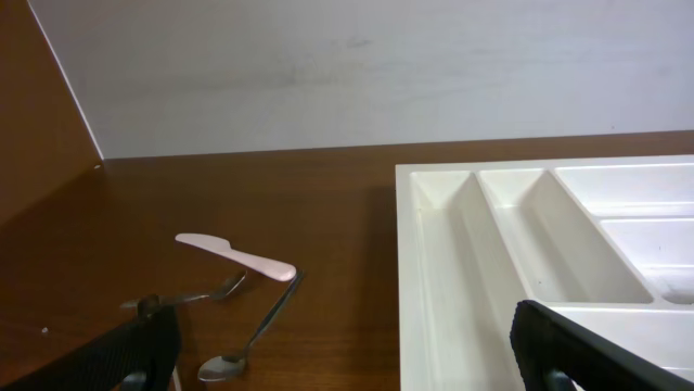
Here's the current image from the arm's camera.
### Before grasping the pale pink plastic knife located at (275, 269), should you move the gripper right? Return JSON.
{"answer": false}

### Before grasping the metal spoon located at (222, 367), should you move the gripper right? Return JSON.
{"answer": false}

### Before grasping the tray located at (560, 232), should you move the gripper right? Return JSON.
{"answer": true}

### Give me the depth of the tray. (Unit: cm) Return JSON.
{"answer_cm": 35.5}

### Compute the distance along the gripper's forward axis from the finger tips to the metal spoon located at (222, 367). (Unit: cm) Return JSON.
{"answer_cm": 11.2}

